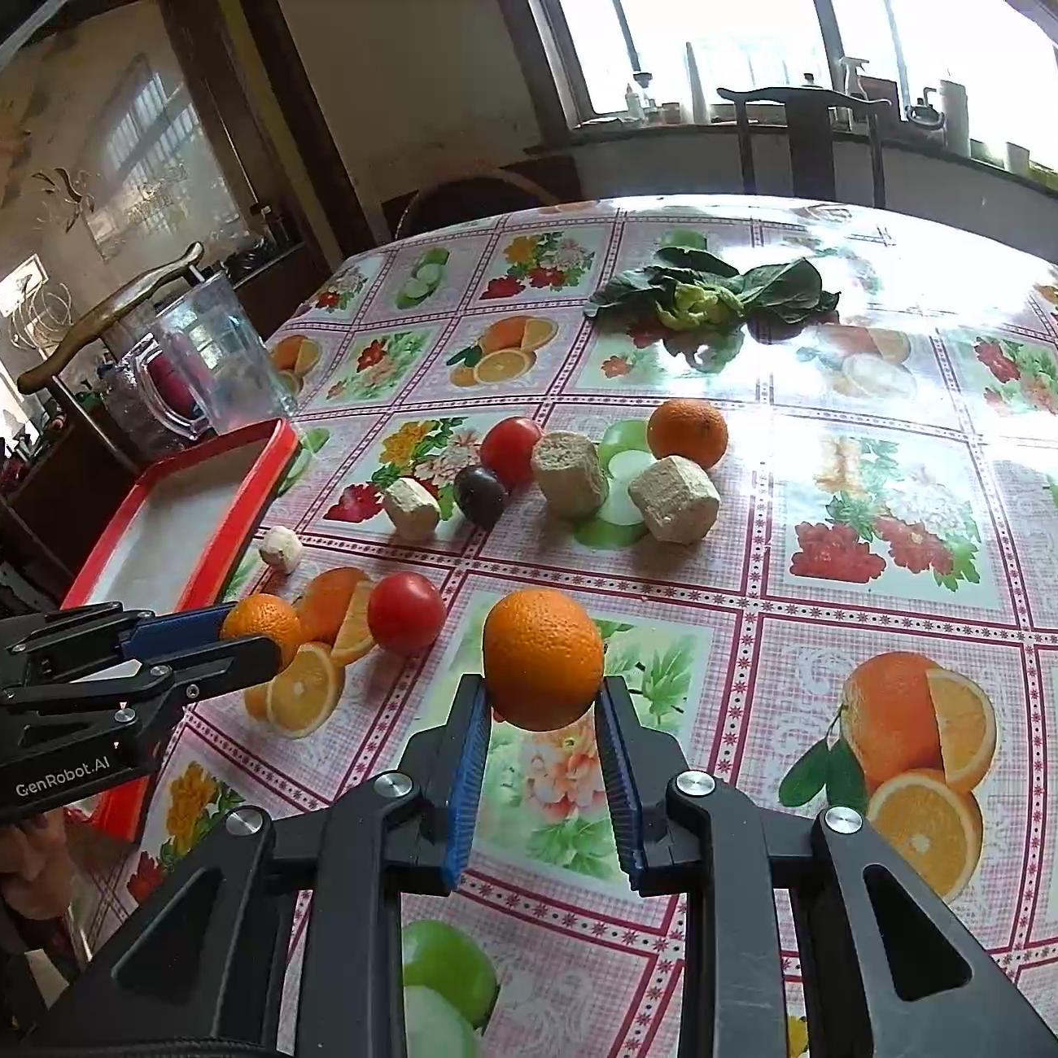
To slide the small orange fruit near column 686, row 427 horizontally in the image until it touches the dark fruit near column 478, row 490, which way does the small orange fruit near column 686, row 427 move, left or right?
left
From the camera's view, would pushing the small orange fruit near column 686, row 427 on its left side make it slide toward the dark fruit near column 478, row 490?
no
